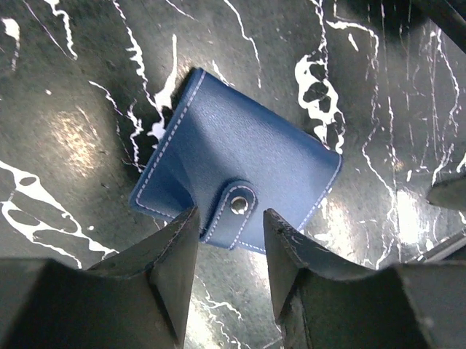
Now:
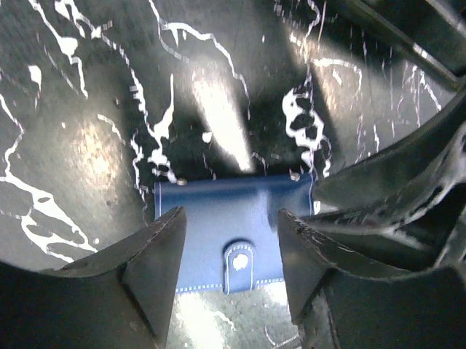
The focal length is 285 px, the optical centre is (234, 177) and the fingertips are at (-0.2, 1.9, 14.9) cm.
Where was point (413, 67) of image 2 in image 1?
[431, 32]
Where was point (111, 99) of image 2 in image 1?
[105, 61]
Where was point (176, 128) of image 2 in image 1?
[179, 97]
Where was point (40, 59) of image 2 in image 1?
[16, 8]
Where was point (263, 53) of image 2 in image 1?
[275, 12]
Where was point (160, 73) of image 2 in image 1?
[161, 31]
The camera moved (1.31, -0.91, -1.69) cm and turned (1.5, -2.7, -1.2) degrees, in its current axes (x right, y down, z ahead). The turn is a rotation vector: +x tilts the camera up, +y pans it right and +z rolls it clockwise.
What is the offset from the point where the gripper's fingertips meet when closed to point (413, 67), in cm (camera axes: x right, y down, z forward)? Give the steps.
Same point in image 1: (431, 32)
Lens distortion: small
Without the rotation = (431, 32) rotated by (-1.5, 2.7, 1.2) degrees = (452, 41)
Disparity in x = 452 - 413 = 39 px
Pixels from centre = 452 - 234 = 218 px
Depth = (focal length · move right - pixels from centre · move ahead) / disparity = (285 · 1.31 - 218 · (-1.69)) / 39 = (373.35 - (-368.42)) / 39 = 741.77 / 39 = 19.0 cm
Right of the camera ≈ 12.2 cm
Down from the camera ≈ -7.5 cm
Offset = (right, down, depth) - fingertips = (12.2, -7.5, 19.0) - (-0.2, 1.9, 14.9) = (12.4, -9.4, 4.1) cm
Would closing now pinch that exact spot? no
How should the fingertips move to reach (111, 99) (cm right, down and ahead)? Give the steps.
Same point in image 1: (105, 61)
Lens distortion: small
Without the rotation = (105, 61) rotated by (-1.5, 2.7, 1.2) degrees = (124, 69)
Disparity in y = 69 - 99 = -30 px
Pixels from centre = 69 - 177 = -108 px
Depth = (focal length · move down - pixels from centre · move ahead) / disparity = (285 · (-0.91) - (-108) · (-1.69)) / (-30) = (-259.35 - 182.52) / (-30) = -441.87 / (-30) = 14.7 cm
Right of the camera = (x - centre x) · depth / focal length = (111 - 234) · 14.7 / 285 = -6.3 cm
Down from the camera = (y - centre y) · depth / focal length = (99 - 177) · 14.7 / 285 = -4.0 cm
Offset = (right, down, depth) - fingertips = (-6.3, -4.0, 14.7) - (-0.2, 1.9, 14.9) = (-6.1, -5.9, -0.2) cm
Would closing now pinch that exact spot? no
